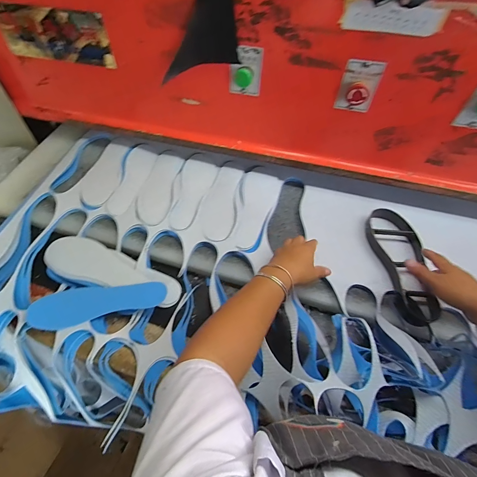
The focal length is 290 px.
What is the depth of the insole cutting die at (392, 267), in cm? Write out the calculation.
Edges: (378, 208), (427, 325)
Real span ≈ 25.5 cm
Apparent span = √((427 − 378)² + (325 − 208)²) = 127 px
Distance = focal length × real span ÷ apparent span = 290 × 25.5 ÷ 127 = 58.2 cm
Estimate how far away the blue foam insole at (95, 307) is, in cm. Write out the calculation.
Edges: (25, 319), (165, 285)
Real span ≈ 28.3 cm
Apparent span = √((165 − 25)² + (319 − 285)²) = 144 px
Distance = focal length × real span ÷ apparent span = 290 × 28.3 ÷ 144 = 57.0 cm
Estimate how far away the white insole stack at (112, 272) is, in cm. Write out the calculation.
Edges: (45, 250), (181, 289)
Real span ≈ 30.0 cm
Apparent span = √((181 − 45)² + (289 − 250)²) = 141 px
Distance = focal length × real span ÷ apparent span = 290 × 30.0 ÷ 141 = 61.7 cm
